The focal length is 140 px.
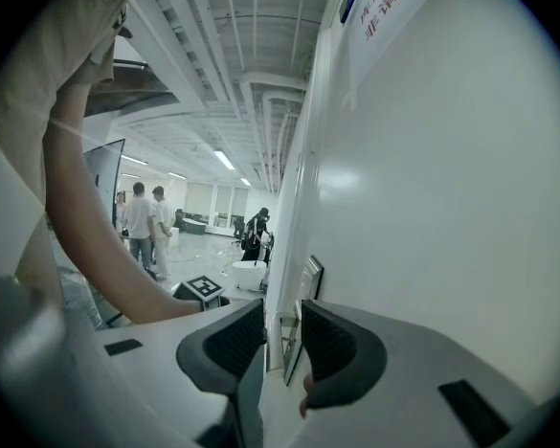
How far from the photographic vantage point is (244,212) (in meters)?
4.593

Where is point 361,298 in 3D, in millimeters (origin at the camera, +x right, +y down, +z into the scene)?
(72, 66, 109)

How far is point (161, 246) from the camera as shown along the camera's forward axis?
2.154 metres

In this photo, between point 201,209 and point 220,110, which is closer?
point 220,110

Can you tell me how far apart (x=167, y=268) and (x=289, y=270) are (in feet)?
9.778

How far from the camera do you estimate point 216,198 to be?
435.1 cm

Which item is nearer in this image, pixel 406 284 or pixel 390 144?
pixel 406 284

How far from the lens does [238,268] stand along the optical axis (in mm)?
2541

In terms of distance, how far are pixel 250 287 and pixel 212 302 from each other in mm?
2681

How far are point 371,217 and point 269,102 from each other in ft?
4.921

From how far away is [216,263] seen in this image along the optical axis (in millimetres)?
3457

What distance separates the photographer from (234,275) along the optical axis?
8.579 feet

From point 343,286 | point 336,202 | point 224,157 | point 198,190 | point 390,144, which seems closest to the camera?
point 390,144

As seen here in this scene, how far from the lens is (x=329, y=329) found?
0.067 meters

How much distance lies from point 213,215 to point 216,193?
71.3 centimetres

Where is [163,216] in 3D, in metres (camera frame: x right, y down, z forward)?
(-2.017, -0.140, 2.107)

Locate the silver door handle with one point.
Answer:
(279, 345)

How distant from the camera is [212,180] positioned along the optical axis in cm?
424.4
